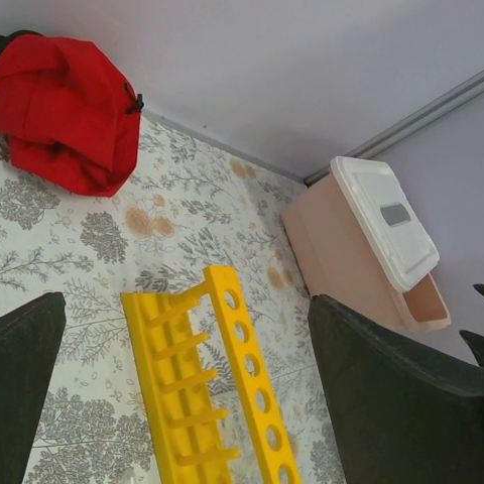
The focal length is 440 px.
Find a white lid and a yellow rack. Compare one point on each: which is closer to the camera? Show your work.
White lid: at (400, 242), depth ≈ 65.2 cm
Yellow rack: at (193, 456), depth ≈ 37.9 cm
Depths: 37.9 < 65.2
Answer: yellow rack
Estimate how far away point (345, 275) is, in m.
0.656
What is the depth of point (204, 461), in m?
0.370
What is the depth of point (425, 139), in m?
0.843
